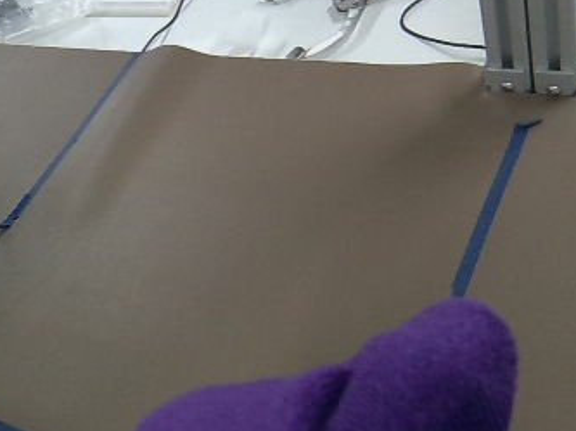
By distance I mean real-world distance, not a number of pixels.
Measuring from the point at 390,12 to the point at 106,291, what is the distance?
0.50 meters

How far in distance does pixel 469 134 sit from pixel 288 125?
15.1cm

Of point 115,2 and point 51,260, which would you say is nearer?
point 51,260

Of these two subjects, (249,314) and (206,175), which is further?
(206,175)

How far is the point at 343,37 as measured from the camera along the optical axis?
92.5 cm

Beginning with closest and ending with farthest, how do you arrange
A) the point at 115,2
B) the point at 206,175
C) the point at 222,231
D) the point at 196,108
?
the point at 222,231 → the point at 206,175 → the point at 196,108 → the point at 115,2

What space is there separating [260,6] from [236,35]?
57 mm

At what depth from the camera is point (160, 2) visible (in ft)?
3.59

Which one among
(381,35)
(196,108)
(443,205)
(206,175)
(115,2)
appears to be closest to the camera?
(443,205)

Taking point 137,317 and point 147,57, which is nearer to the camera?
point 137,317

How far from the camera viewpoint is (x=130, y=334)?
1.890ft

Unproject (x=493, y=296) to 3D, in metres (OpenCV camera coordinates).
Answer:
(0.127, 0.051, 0.515)

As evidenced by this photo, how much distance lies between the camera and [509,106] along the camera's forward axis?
0.62 m

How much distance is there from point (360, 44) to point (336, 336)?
467 mm

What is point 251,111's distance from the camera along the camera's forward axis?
70.6 centimetres

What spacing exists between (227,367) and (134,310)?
0.323 ft

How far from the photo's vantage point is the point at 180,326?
568 mm

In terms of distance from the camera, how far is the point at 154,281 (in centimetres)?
60.5

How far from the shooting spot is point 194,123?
0.72 m

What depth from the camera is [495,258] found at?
533mm

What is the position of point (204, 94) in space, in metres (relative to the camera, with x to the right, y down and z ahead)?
(-0.078, -0.113, 0.743)

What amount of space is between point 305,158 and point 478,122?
0.13 meters

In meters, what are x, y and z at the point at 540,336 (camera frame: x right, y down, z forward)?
(0.148, 0.071, 0.489)
